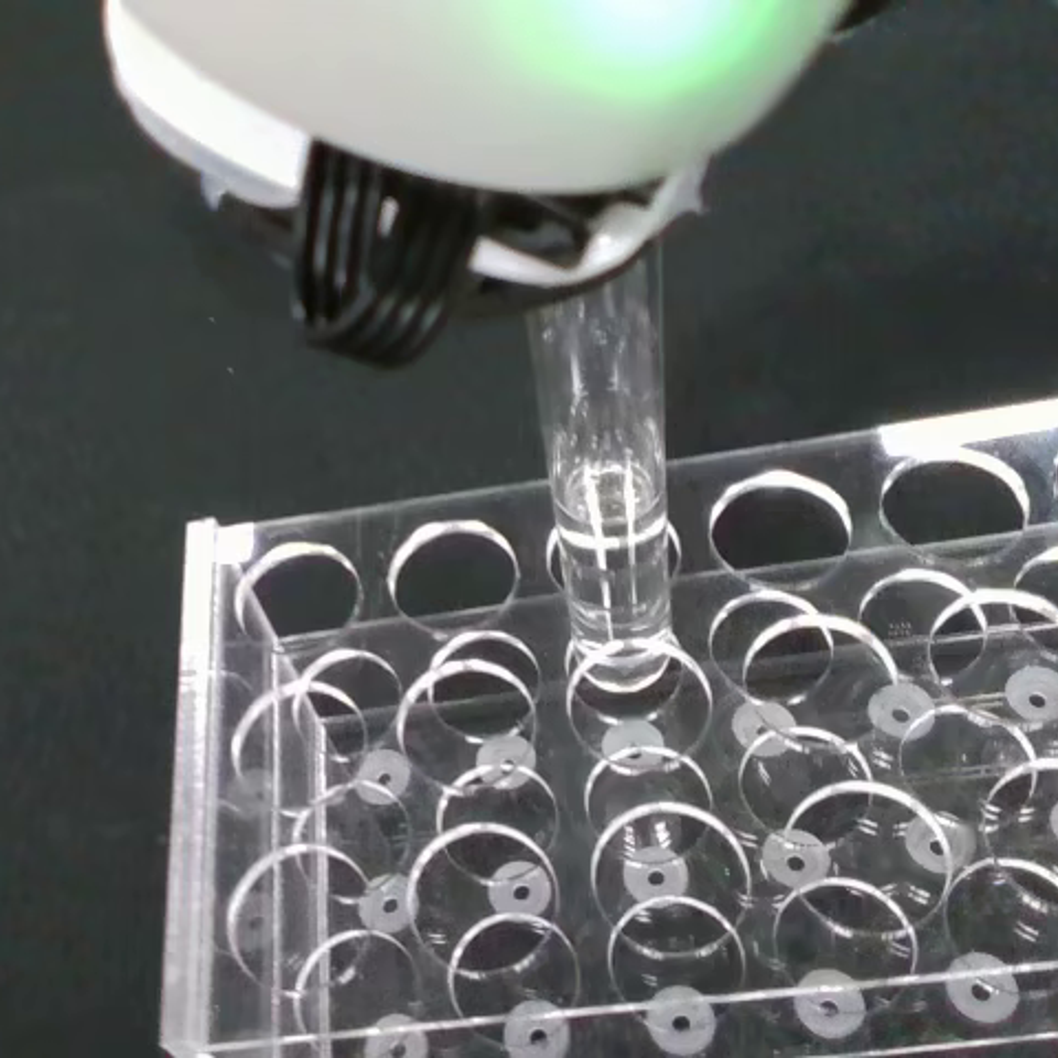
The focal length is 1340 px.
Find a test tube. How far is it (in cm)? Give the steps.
Position in the image: (594, 342)
Edge pixels: (547, 453), (663, 450)
Apparent span = sqrt((663 - 547)^2 + (453 - 450)^2) = 116 px
Physical span ≈ 1.5 cm
Depth = focal length * physical span / apparent span = 1340 * 1.5 / 116 = 17.3 cm
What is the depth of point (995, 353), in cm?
29.1
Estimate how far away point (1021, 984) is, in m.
0.22
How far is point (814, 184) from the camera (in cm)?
33.0
